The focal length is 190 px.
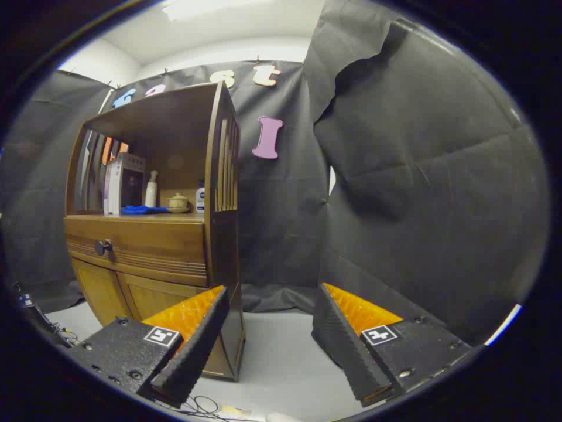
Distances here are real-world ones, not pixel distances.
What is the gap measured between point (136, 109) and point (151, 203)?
0.445 m

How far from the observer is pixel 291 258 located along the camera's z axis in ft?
3.283

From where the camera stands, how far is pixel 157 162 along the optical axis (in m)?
0.677

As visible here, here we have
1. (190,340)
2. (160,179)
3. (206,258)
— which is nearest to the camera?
(190,340)

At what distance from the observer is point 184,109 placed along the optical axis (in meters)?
0.418

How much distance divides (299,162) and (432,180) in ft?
2.489

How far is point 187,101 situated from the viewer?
38.2 centimetres

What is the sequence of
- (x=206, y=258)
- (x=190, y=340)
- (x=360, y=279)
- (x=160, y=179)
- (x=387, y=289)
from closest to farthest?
1. (x=190, y=340)
2. (x=206, y=258)
3. (x=387, y=289)
4. (x=360, y=279)
5. (x=160, y=179)

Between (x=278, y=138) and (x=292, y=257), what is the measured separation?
773 mm

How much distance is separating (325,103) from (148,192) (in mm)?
926

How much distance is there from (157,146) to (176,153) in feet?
0.393

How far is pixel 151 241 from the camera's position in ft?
1.084

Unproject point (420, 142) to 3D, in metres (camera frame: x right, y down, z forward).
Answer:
(0.356, -0.202, 0.346)

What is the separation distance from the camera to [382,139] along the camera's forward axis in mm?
468

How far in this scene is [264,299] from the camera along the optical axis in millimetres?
954

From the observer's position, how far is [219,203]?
0.422 metres

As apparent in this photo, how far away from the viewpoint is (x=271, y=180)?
101.8cm

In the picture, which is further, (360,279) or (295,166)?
(295,166)

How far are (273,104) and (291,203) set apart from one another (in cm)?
73.7

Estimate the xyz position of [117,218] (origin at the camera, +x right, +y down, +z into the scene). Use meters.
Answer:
(-0.400, 0.018, 0.329)

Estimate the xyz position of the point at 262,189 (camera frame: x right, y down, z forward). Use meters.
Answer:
(-0.099, -0.137, 1.015)

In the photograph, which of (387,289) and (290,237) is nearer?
(387,289)
